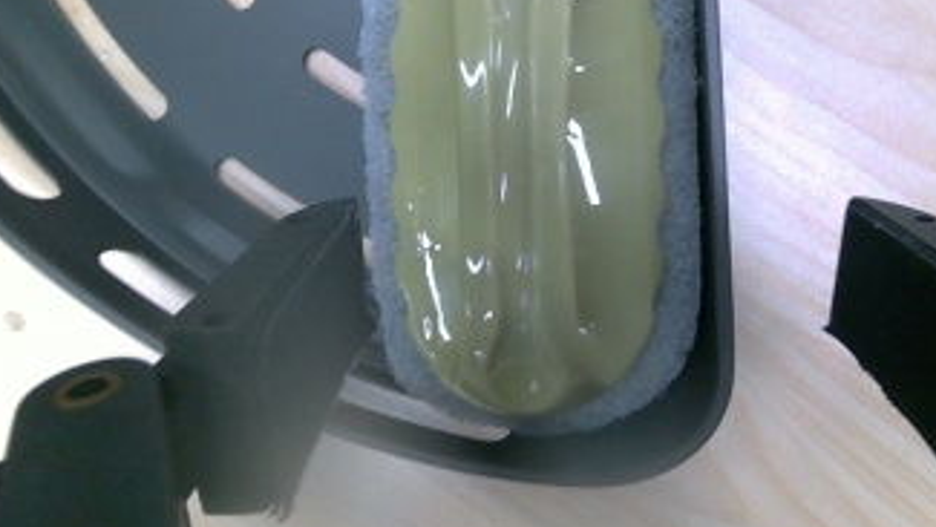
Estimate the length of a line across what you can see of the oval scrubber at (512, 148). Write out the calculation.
Real size ≈ 7.7 cm
Endpoints: (367, 153), (692, 143)
Size in the image = √((692 - 367)² + (153 - 143)²) = 325 px
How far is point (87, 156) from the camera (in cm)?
17.7
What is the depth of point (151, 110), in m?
0.177
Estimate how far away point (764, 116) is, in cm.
17.2
